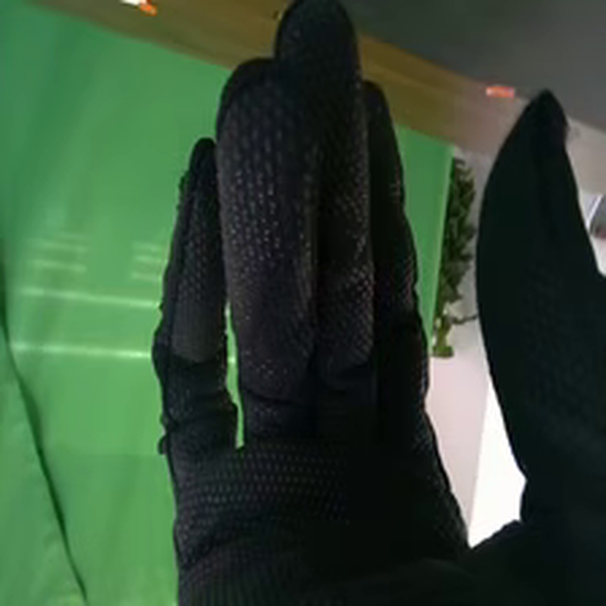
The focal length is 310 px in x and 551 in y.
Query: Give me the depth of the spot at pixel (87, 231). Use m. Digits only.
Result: 1.021
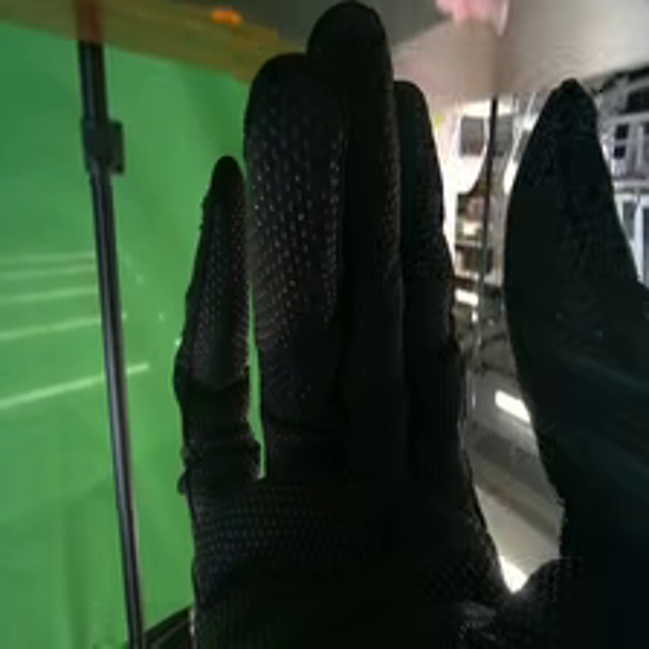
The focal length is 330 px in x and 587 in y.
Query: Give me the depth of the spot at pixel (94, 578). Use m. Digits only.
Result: 1.120
